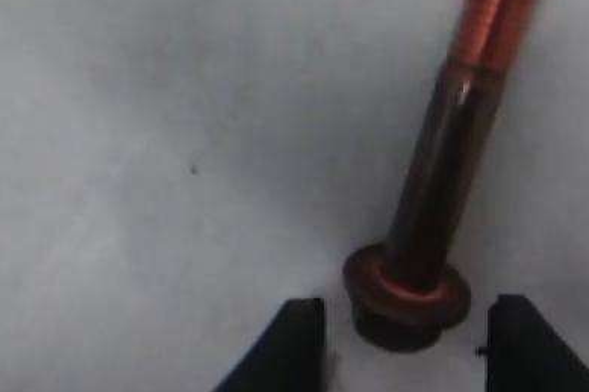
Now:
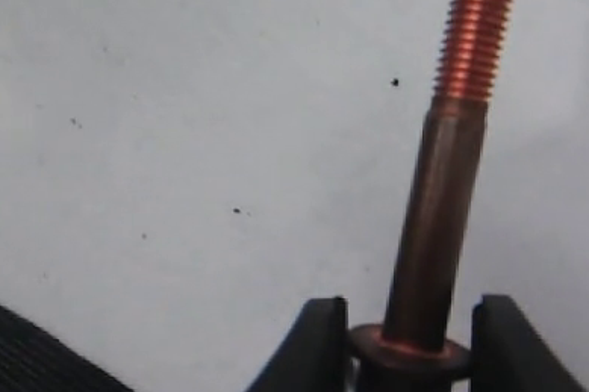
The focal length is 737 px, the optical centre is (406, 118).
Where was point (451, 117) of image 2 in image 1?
moved
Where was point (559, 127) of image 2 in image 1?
[571, 23]
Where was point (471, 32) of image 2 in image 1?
moved
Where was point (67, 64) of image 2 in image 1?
out of view
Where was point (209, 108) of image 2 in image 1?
out of view
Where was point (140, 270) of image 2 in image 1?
out of view
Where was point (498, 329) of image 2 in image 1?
on the gripper
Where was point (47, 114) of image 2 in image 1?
out of view
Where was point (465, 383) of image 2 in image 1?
on the gripper
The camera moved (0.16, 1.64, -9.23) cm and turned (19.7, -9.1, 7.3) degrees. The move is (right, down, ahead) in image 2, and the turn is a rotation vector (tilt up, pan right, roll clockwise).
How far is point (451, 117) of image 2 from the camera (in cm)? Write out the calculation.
Match in image 1: it moved, so can't triangulate
Depth by eye ≈ 9.8 cm
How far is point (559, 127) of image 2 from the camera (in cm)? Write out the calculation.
Match in image 1: (571, 23)
Lens distortion: small
Without the rotation = (571, 23) rotated by (-19.7, 9.1, -7.3) degrees = (705, 251)
Shift in x = 705 - 559 = 146 px
Pixels from centre = 705 - 406 = 299 px
Depth = (focal length · move right - pixels from centre · move ahead) / shift = (737 · 0.16 - 299 · (-9.23)) / 146 = (117.92 - (-2759.77)) / 146 = 2877.69 / 146 = 19.7 cm
